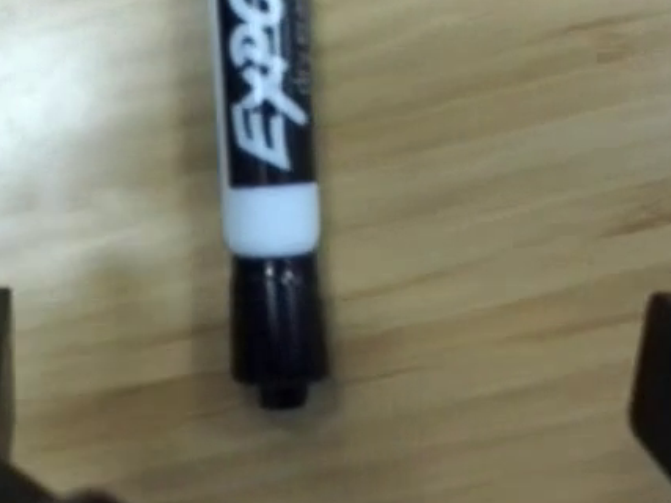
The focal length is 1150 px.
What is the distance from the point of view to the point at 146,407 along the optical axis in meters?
0.218

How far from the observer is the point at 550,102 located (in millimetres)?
219

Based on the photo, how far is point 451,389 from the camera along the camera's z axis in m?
0.223

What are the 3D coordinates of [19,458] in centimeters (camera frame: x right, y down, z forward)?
(-6.0, 4.0, 21.7)

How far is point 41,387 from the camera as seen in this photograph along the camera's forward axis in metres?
0.216

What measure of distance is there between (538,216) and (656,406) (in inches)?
2.33

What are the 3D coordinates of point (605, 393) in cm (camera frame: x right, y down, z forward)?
(4.8, 2.6, 22.6)

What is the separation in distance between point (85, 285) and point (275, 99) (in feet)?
0.170

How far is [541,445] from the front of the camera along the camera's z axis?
226 millimetres

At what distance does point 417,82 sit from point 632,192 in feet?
0.142

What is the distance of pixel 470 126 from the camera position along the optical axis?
21.9cm

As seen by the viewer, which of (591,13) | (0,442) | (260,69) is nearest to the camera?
(0,442)

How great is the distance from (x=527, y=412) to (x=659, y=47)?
70 millimetres

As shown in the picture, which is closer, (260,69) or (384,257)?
(260,69)

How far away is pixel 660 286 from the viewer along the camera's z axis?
22.5 centimetres

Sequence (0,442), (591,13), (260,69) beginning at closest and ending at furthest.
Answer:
(0,442), (260,69), (591,13)

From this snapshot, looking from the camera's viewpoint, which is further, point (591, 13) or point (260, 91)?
point (591, 13)

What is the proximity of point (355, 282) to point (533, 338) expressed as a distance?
0.111 ft

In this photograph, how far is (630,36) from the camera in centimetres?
21.9

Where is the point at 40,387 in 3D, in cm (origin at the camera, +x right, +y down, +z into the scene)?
(-5.6, 2.6, 21.6)

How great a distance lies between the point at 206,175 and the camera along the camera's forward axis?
21.5 cm

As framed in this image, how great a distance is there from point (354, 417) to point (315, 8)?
0.076 m

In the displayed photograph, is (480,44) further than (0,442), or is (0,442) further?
(480,44)
